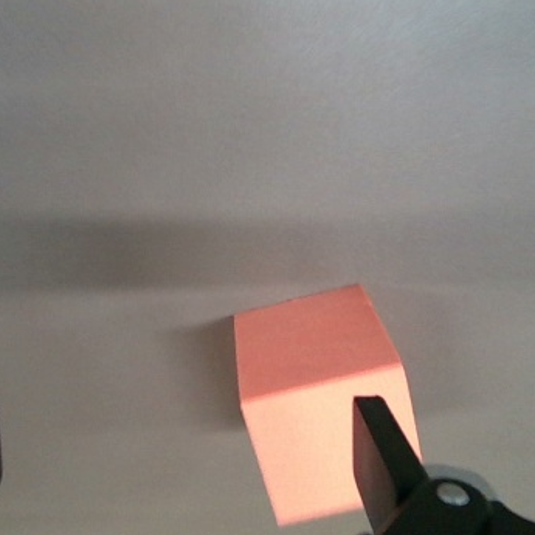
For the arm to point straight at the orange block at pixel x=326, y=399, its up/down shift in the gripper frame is 2 cm down.
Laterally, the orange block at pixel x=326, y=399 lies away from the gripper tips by 5 cm to the right.
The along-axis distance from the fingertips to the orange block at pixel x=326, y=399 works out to 5 cm.
